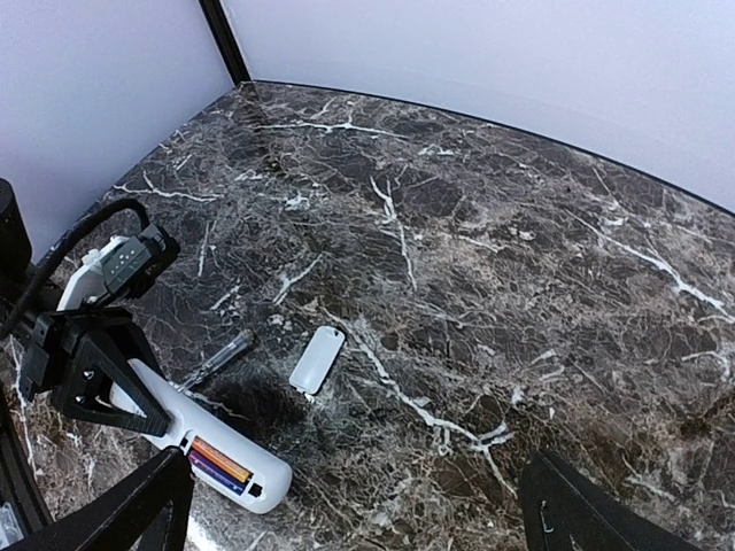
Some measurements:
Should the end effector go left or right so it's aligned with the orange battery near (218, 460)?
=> left
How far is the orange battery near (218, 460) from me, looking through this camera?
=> 22.3 centimetres
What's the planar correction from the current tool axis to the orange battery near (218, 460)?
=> 8.9 centimetres left, then 11.5 centimetres down
